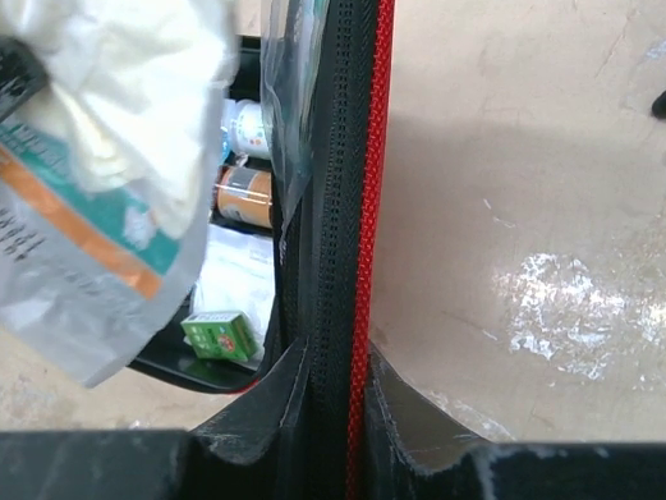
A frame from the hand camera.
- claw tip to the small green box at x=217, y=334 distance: 24.5 cm
